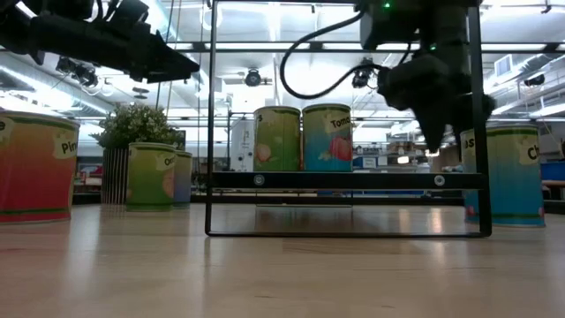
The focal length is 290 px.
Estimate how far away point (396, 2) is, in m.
0.35
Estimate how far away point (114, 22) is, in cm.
41.8
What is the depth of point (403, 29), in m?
0.36
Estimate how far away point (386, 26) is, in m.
0.36
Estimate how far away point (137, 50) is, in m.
0.37
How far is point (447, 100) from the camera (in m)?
0.31
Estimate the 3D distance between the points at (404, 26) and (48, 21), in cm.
46.3
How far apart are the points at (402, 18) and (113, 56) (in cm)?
40.0
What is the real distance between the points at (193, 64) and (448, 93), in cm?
35.6
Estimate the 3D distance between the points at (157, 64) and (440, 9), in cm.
38.4
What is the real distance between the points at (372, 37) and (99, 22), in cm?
38.0
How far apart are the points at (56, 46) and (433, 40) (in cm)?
49.9
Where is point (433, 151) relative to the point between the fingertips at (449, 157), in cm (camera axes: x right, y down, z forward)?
-3.4, -0.7, -2.6
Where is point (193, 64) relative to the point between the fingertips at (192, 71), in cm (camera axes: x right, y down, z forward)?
1.5, 0.1, -4.4
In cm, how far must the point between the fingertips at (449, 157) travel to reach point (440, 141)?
4.8
